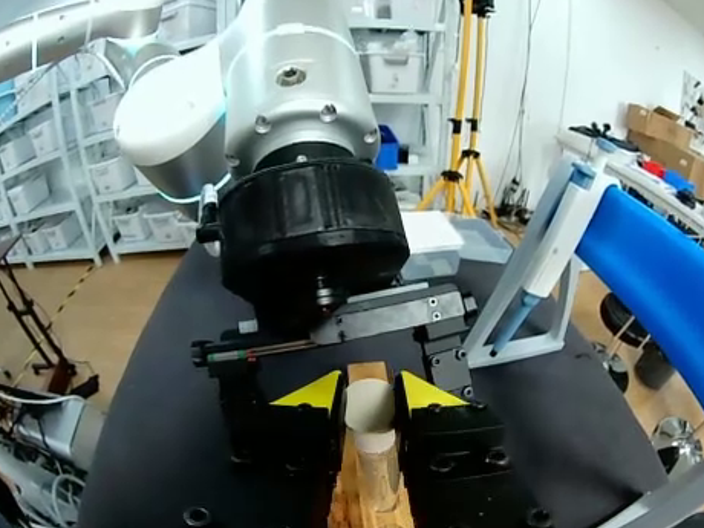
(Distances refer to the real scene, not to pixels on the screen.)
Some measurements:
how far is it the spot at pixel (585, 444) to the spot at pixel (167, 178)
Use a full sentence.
The distance from the spot at pixel (585, 444) to the spot at pixel (167, 178) is 50.7 centimeters.

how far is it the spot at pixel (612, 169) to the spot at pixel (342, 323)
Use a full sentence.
The distance from the spot at pixel (612, 169) to the spot at pixel (342, 323) is 210.7 centimeters.

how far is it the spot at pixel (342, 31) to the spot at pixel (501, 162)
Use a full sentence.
The distance from the spot at pixel (342, 31) to the spot at pixel (501, 162) is 253.8 centimeters.

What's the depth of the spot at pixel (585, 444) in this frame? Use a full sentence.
From where the picture was taken, the spot at pixel (585, 444) is about 25.7 centimeters away.

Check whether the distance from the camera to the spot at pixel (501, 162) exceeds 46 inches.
Yes

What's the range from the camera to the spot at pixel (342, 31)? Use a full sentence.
The range from the camera to the spot at pixel (342, 31) is 18.4 centimeters.

